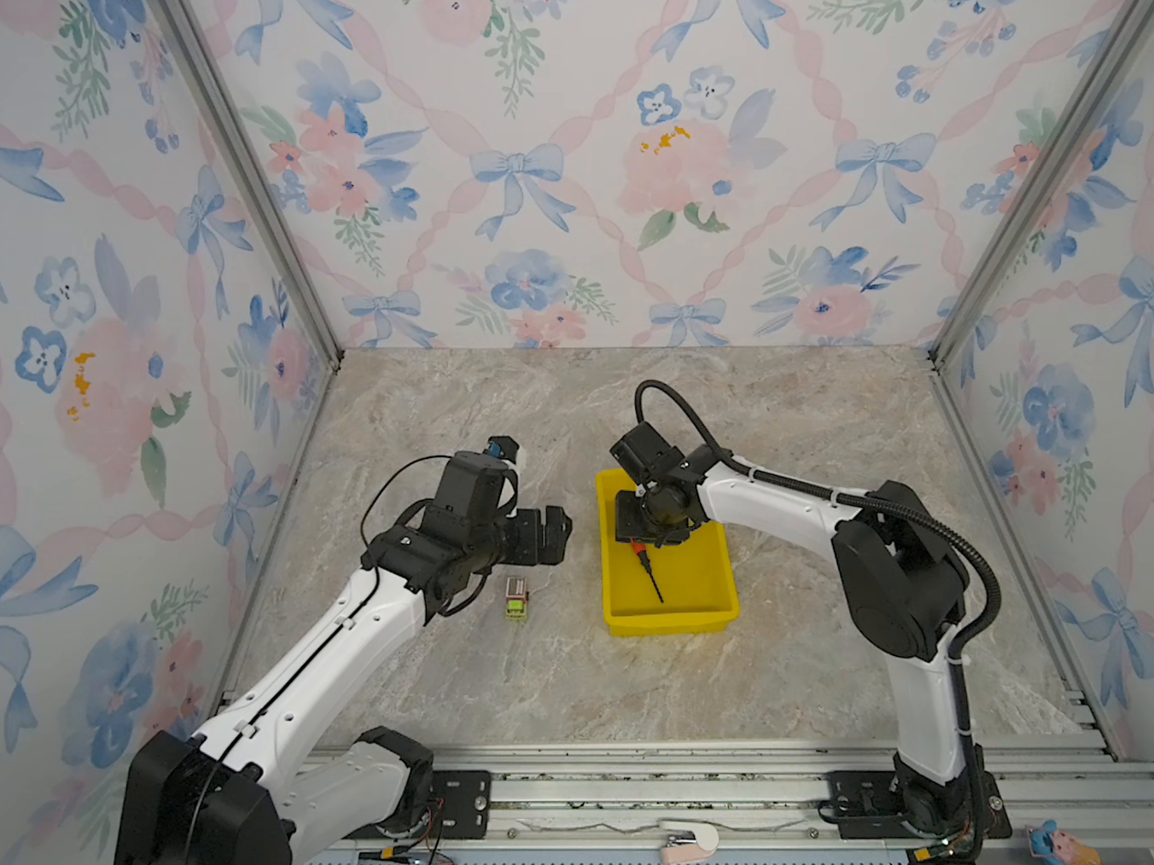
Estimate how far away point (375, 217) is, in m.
1.041
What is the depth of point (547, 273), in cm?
112.5
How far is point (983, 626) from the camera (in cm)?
51.9
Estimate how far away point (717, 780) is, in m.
0.788
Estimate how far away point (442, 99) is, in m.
0.899
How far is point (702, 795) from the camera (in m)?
0.772
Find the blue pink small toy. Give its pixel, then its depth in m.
(1046, 841), 0.704 m
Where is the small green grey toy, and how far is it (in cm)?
(517, 592), 88.9 cm
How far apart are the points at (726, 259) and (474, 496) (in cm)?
68.7
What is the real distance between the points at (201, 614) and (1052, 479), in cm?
122.9
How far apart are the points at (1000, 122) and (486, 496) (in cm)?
89.4
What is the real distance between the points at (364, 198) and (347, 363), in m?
0.340
